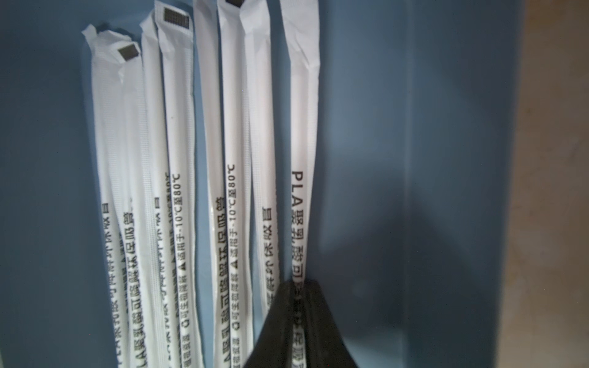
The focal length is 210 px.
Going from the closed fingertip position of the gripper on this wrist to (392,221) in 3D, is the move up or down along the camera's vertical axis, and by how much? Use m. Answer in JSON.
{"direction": "up", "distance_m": 0.034}

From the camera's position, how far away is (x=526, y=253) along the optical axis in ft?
0.281

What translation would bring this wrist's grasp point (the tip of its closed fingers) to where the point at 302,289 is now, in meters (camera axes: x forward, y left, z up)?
(0.006, -0.003, 0.002)

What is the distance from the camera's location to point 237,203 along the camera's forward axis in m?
0.103

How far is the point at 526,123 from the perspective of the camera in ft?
0.261

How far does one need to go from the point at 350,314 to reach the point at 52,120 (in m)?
0.176

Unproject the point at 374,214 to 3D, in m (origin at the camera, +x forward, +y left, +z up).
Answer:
(0.094, -0.036, -0.014)

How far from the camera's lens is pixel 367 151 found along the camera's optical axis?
9.2 cm

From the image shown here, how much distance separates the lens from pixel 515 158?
82 millimetres

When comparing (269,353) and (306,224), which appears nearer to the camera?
(269,353)

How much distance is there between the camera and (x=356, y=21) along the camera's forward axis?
0.085 meters

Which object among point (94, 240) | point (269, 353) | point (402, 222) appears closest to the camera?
point (269, 353)

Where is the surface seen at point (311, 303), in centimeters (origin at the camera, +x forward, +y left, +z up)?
(8.1, -0.7, -4.5)

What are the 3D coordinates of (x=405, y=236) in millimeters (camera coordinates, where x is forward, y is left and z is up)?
(93, -50, -23)

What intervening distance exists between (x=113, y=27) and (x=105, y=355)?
0.564ft

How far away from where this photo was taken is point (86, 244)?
4.49 inches

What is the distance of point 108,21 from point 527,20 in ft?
0.608

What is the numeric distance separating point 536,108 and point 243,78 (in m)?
0.119

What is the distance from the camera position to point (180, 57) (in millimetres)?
100

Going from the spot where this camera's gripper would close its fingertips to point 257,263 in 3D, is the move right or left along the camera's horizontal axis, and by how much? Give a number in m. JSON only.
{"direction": "left", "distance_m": 0.020}

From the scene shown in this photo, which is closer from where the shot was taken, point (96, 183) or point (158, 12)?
point (158, 12)

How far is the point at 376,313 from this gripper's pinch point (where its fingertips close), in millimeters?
39

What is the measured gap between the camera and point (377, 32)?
83mm

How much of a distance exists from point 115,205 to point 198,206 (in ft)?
0.163

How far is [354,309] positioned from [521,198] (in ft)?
0.272

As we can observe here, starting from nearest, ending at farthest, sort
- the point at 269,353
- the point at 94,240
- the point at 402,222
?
1. the point at 269,353
2. the point at 402,222
3. the point at 94,240
